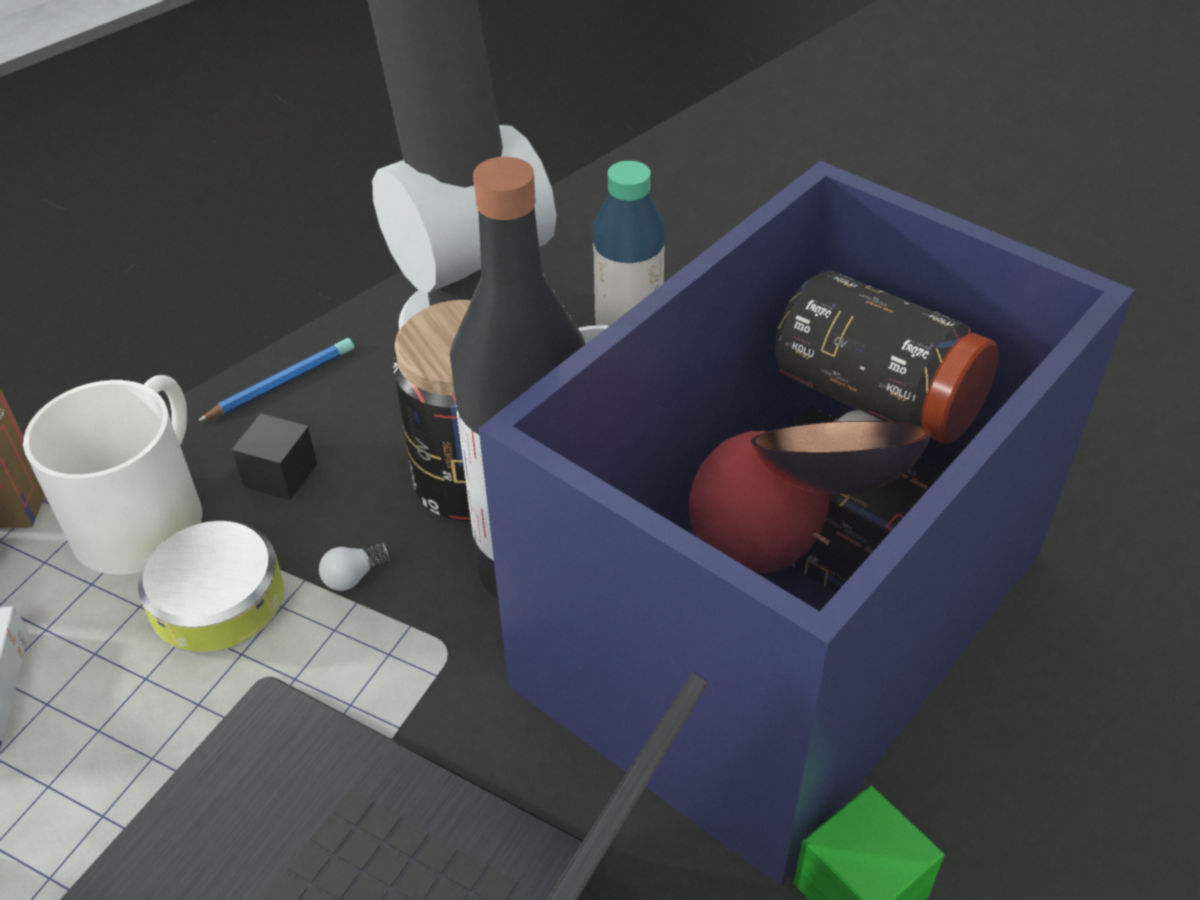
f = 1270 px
[request] Tell me the distance from the viewpoint to the jar at <885, 355>. (Unit: cm)
[reply] Around 71.5 cm.
[request] Can you see whether point <817, 756> or the pencil at <280, 379> is farther from the camera?
[reply] The pencil at <280, 379>.
[request] Give the depth of the bulb at <350, 565> relative to the camera. (Unit: cm)
[reply] Around 81.0 cm.
[request] Along the camera's optical axis, how much farther is point <1087, 412> than the bowl at <841, 464> in cm?
[reply] Around 9.7 cm.
[request] Give me the range from the camera to point <283, 320>. (Unit: cm)
[reply] Around 138.0 cm.
